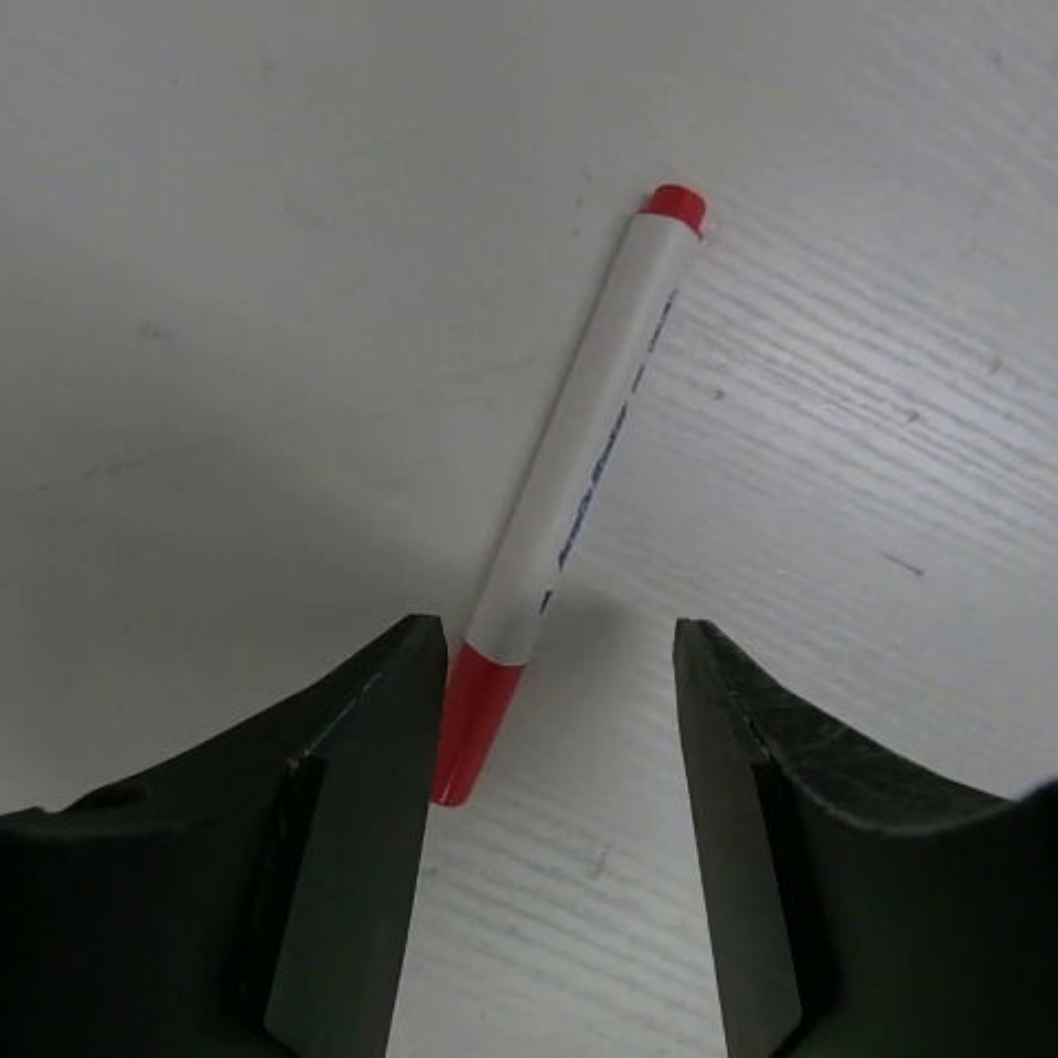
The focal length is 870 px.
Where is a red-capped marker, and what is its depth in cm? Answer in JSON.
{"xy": [660, 247], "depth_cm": 15.5}
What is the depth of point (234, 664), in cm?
16.3
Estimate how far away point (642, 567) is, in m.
0.169
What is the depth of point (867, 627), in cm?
17.5
